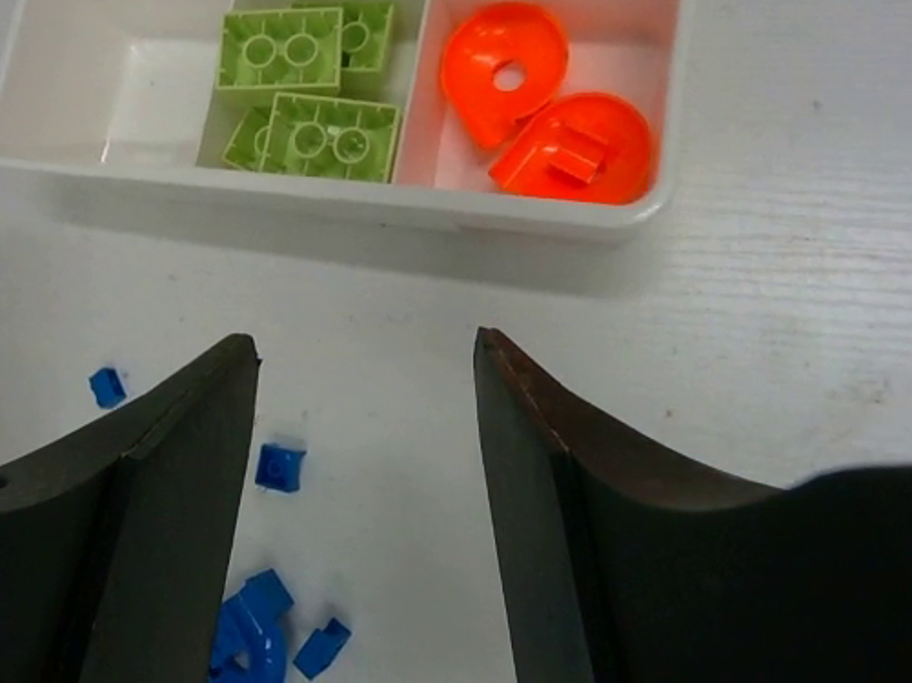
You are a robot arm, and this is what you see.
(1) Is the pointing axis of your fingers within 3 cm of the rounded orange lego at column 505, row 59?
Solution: Nope.
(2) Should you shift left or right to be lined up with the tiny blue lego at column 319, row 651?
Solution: Left.
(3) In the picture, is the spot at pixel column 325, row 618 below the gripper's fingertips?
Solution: Yep.
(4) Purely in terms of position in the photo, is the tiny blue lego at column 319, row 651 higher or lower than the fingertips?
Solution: Lower.
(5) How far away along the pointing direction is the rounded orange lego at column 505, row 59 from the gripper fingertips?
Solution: Around 149 mm.
